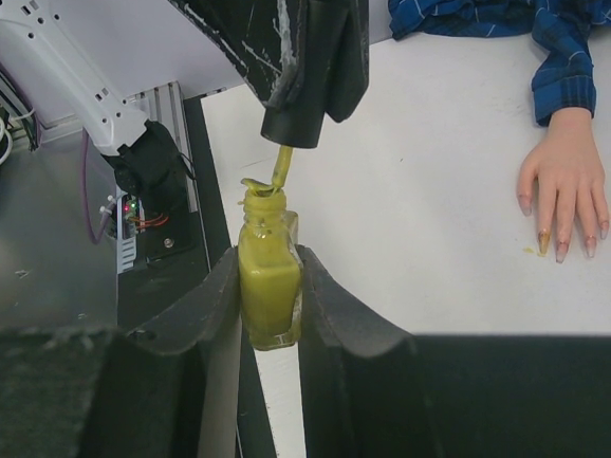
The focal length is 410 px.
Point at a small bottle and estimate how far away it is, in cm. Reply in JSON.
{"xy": [271, 267], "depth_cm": 11.0}
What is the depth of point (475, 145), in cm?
59.4
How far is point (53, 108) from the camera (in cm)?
80.6
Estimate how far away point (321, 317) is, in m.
0.084
